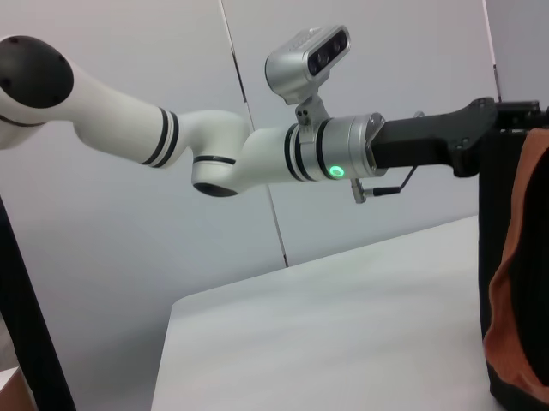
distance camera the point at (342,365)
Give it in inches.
The point at (342,365) sits about 21.0 inches away.

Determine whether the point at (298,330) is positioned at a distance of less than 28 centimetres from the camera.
no

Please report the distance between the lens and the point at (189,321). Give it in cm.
74.4 centimetres or so.

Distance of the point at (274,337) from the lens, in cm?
Depth: 62.8 centimetres.

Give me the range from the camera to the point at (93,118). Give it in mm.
The point at (93,118) sits about 502 millimetres away.

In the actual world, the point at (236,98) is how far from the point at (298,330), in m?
Best guess: 0.371 metres.

